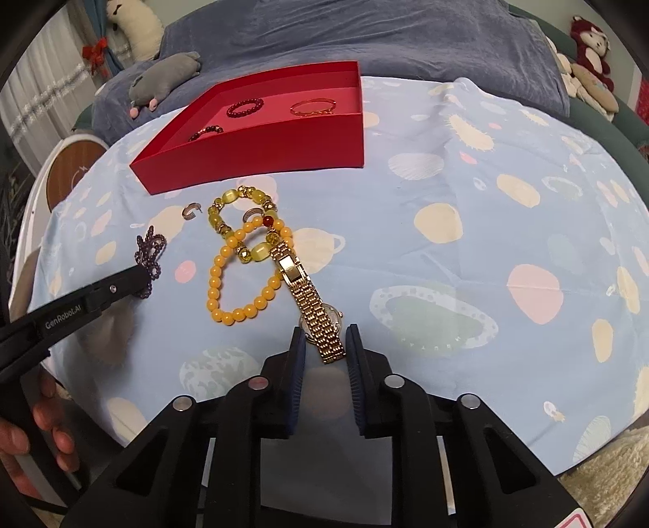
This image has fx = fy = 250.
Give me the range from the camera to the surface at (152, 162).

18.8 cm or so.

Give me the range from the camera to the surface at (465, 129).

21.7 cm or so.

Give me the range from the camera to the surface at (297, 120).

16.0 cm or so.

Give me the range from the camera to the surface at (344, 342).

12.3 cm or so.

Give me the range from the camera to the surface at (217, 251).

17.0 cm or so.

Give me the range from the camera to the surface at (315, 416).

10.6 cm or so.

